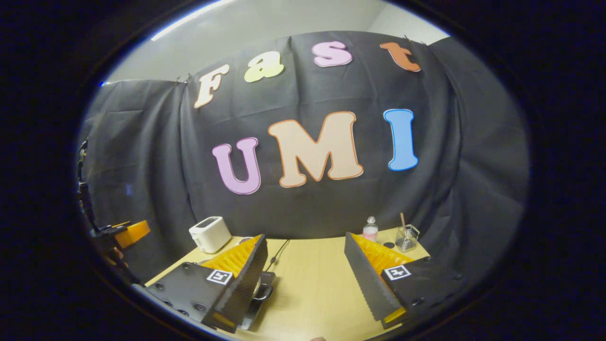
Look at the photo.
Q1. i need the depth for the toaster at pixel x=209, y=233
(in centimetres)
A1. 58.1 centimetres.

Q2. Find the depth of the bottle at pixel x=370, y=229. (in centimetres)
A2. Roughly 51.8 centimetres from the viewpoint.

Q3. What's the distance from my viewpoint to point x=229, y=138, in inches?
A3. Estimated at 25.7 inches.

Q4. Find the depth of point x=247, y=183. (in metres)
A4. I'd say 0.693 metres.

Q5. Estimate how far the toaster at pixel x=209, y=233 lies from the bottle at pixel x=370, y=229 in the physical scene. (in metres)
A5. About 0.723 metres.

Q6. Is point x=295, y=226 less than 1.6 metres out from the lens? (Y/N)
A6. Y

